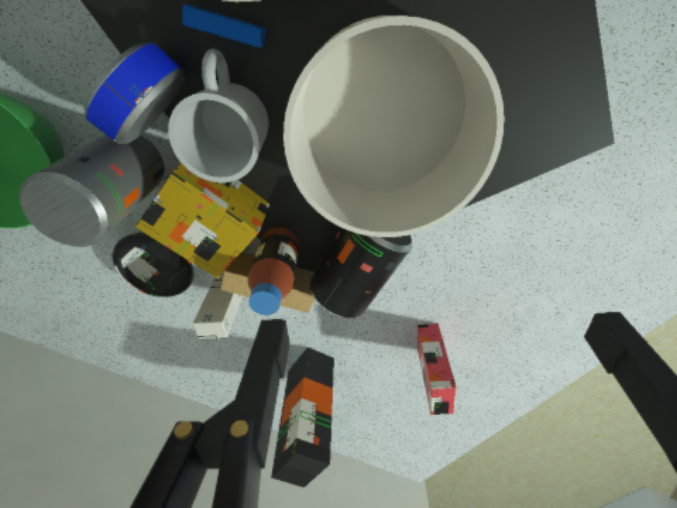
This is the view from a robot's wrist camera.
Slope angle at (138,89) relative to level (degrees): 33
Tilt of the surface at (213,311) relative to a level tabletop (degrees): 90
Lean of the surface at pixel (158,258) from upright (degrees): 90
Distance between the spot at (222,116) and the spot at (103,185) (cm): 12.6
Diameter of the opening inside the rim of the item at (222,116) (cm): 6.5
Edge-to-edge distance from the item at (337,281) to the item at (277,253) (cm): 2.2
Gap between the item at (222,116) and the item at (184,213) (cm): 1.3
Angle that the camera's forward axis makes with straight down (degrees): 33
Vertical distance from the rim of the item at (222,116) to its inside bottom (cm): 6.2
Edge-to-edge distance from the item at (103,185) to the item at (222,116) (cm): 4.9
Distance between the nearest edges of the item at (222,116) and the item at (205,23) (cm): 1.4
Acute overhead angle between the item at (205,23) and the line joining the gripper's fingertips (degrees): 18
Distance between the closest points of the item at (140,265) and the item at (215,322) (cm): 2.1
